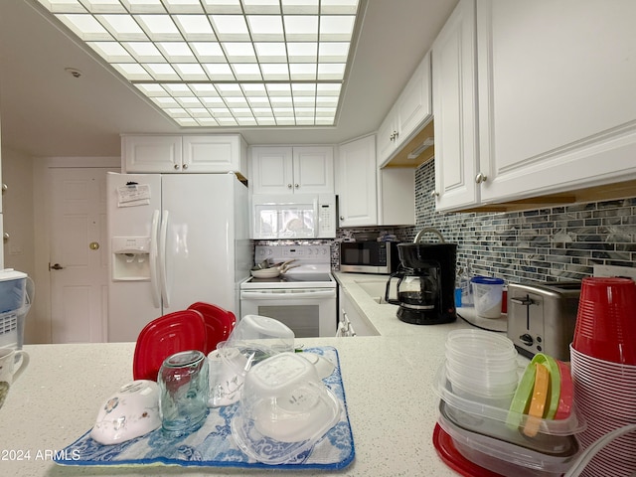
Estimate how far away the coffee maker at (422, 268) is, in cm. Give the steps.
Edges: (424, 228), (424, 324)
Real size ≈ 39.5 cm
Size in the image = 324 - 228 = 96 px
Focal length ≈ 260 px
Depth = focal length * real size / size in the image = 260 * 39.5 / 96 = 107.0 cm
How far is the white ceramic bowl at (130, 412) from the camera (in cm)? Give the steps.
Edges: (93, 424), (161, 423)
Real size ≈ 12.1 cm
Size in the image = sqrt((161 - 93)^2 + (424 - 423)^2) = 68 px
Depth = focal length * real size / size in the image = 260 * 12.1 / 68 = 46.3 cm
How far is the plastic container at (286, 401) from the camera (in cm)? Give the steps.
Edges: (233, 440), (321, 379)
Real size ≈ 17.8 cm
Size in the image = sqrt((321 - 233)^2 + (440 - 379)^2) = 107 px
Depth = focal length * real size / size in the image = 260 * 17.8 / 107 = 43.3 cm
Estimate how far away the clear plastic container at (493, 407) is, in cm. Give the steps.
Edges: (434, 381), (585, 426)
Real size ≈ 23.6 cm
Size in the image = sqrt((585 - 434)^2 + (426 - 381)^2) = 158 px
Depth = focal length * real size / size in the image = 260 * 23.6 / 158 = 38.8 cm
